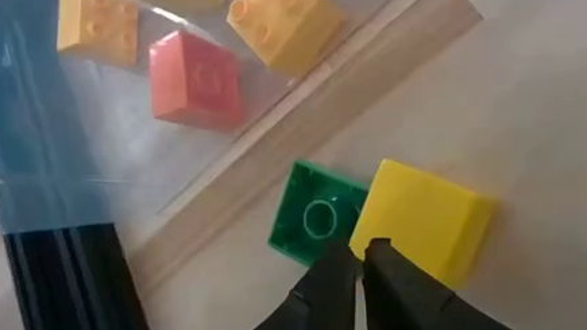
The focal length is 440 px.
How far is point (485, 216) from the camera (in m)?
0.126
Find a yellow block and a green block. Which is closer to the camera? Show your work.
Yellow block: at (425, 220), depth: about 11.8 cm
Green block: at (319, 214), depth: about 14.4 cm
Depths: 11.8 < 14.4
Closer to the camera: yellow block
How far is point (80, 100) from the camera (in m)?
0.266
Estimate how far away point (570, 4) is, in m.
0.129
